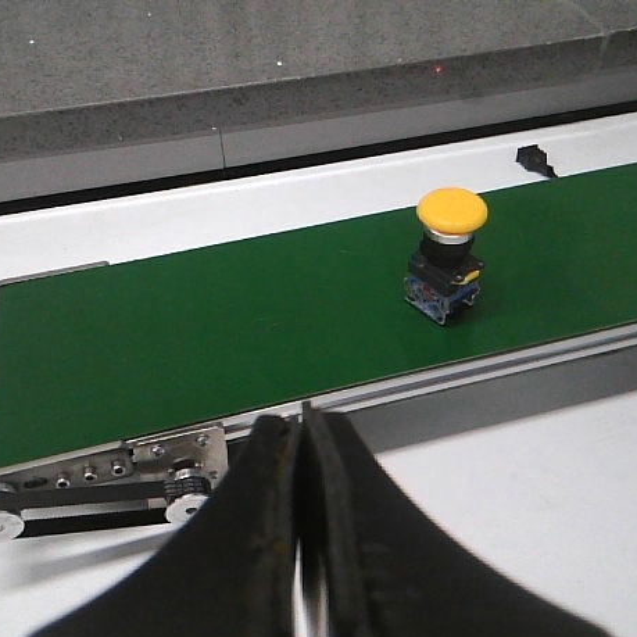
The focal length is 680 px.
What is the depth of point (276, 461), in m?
0.100
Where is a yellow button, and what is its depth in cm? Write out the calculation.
Position in the image: (454, 211)
Endpoints: (417, 210), (486, 210)
Apparent size = 486 - 417 = 69 px
True size: about 3.7 cm
Distance from the camera = focal length * true size / apparent size = 680 * 3.7 / 69 = 36.5 cm
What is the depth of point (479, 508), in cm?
40.0
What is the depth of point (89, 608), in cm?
6.3
